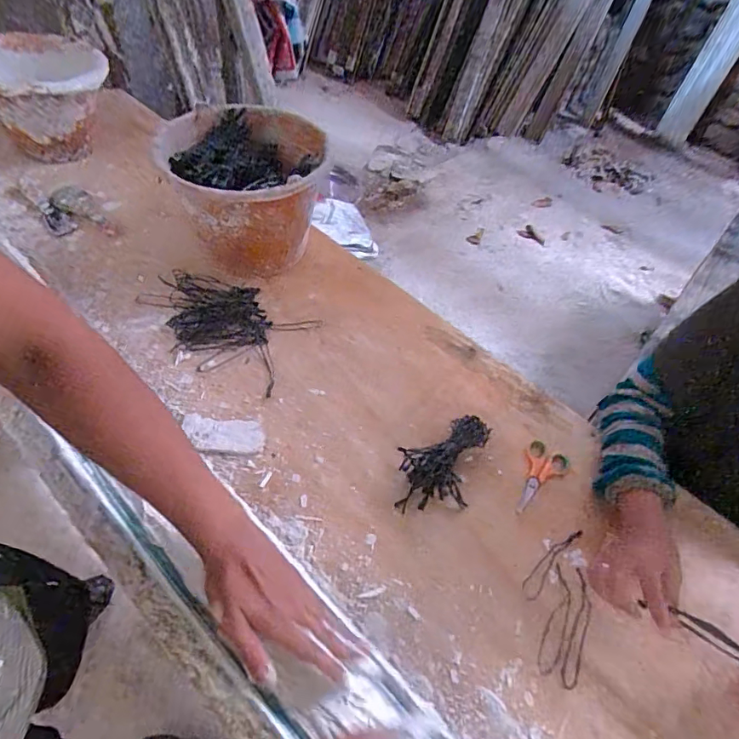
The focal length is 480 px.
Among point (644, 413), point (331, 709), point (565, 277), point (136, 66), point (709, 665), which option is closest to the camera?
point (331, 709)

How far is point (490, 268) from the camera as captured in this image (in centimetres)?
214.7

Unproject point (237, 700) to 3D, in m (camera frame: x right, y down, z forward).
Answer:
(-0.129, 0.324, 0.475)

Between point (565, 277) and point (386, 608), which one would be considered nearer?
point (386, 608)

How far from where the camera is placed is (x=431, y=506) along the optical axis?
62.4cm

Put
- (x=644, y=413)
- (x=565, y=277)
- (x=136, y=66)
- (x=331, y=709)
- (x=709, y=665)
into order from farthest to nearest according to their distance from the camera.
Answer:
1. (x=565, y=277)
2. (x=136, y=66)
3. (x=644, y=413)
4. (x=709, y=665)
5. (x=331, y=709)

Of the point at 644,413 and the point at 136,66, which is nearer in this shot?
the point at 644,413

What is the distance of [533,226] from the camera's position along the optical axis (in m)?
2.450

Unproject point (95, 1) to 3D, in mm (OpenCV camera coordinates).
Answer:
(-610, -820, 1079)

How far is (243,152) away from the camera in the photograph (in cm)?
81.4

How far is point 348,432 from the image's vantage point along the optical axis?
685mm

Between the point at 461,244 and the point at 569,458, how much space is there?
170.3 cm

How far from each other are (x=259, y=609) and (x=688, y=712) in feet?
1.560

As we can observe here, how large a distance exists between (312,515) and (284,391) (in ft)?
0.637

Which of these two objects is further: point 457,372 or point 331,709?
point 457,372

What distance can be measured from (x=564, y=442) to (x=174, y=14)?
3.923 feet

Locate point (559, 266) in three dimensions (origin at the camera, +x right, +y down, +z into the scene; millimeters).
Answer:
(885, -477, 2253)

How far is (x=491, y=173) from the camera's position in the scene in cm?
263.5

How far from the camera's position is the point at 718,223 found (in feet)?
7.697

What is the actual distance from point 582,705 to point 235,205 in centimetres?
74.2

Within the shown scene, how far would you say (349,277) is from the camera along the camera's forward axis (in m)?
0.888

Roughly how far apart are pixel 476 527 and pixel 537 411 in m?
0.217

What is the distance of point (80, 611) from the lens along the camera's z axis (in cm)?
80.4
